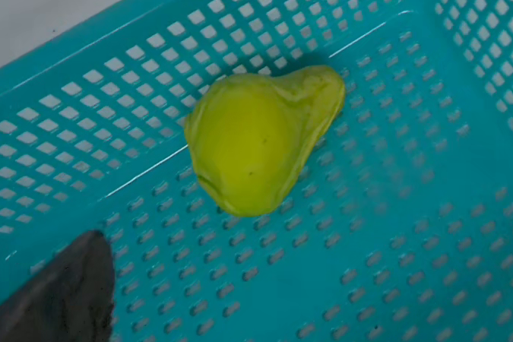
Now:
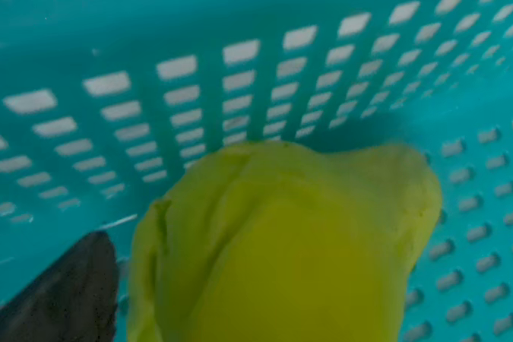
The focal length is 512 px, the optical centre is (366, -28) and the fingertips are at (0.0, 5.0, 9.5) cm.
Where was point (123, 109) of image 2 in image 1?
[129, 76]
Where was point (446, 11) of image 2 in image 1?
out of view
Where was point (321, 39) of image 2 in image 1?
[208, 15]
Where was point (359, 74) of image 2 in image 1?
[254, 29]
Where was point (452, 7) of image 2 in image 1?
out of view
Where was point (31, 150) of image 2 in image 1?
[108, 103]
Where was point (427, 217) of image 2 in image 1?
[328, 91]
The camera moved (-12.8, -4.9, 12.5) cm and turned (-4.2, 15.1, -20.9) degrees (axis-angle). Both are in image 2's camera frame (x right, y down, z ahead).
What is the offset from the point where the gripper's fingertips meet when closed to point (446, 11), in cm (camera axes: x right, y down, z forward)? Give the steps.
Same point in image 1: out of view, so can't triangulate
Depth ≈ 10.8 cm
Right of the camera = (x - centre x) × depth / focal length = (446 - 366) × 10.8 / 512 = 1.7 cm
Down from the camera = (y - centre y) × depth / focal length = (11 - (-28)) × 10.8 / 512 = 0.8 cm
Offset = (right, down, depth) - fingertips = (1.7, 0.8, 10.8) - (0.0, 5.0, 9.5) = (1.7, -4.2, 1.3) cm
Would the fingertips close on that exact spot? no
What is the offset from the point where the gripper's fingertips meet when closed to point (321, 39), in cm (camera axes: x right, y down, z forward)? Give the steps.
Same point in image 1: (208, 15)
Lens distortion: small
Corrected for the turn = (208, 15) rotated by (4.2, -15.1, 20.9) degrees = (47, -112)
Parallax in x = 47 - 321 = -274 px
Pixels from centre = 47 - 366 = -319 px
Depth = (focal length × move right - pixels from centre × move ahead) / parallax = (512 × (-12.8) - (-319) × 12.5) / (-274) = (-6553.6 - (-3987.5)) / (-274) = -2566.1 / (-274) = 9.4 cm
Right of the camera = (x - centre x) × depth / focal length = (321 - 366) × 9.4 / 512 = -0.8 cm
Down from the camera = (y - centre y) × depth / focal length = (39 - (-28)) × 9.4 / 512 = 1.2 cm
Offset = (right, down, depth) - fingertips = (-0.8, 1.2, 9.4) - (0.0, 5.0, 9.5) = (-0.8, -3.8, -0.1) cm
Would the fingertips close on that exact spot? no
